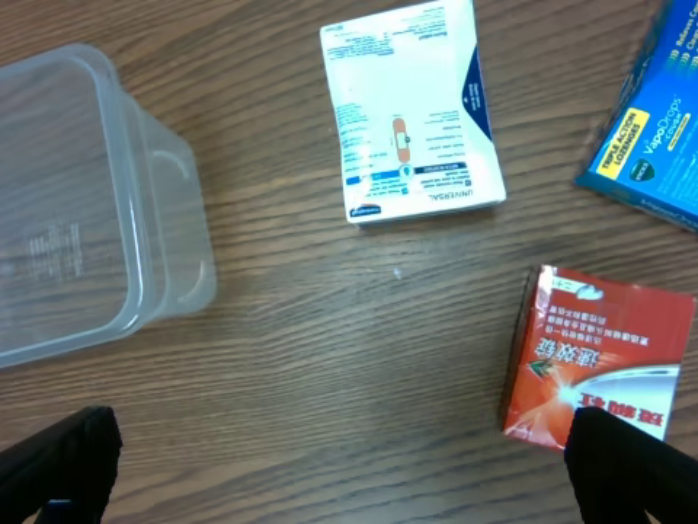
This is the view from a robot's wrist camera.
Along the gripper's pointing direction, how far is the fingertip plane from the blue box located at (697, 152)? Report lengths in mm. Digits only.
152
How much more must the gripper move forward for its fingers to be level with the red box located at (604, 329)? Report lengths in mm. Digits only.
121
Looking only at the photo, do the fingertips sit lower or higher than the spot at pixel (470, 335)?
lower
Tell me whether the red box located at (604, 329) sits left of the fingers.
no
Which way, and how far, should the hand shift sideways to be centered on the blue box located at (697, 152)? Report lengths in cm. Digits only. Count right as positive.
17
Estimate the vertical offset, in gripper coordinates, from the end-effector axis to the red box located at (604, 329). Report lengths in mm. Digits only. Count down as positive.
53
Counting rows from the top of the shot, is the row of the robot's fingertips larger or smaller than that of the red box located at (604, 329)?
larger
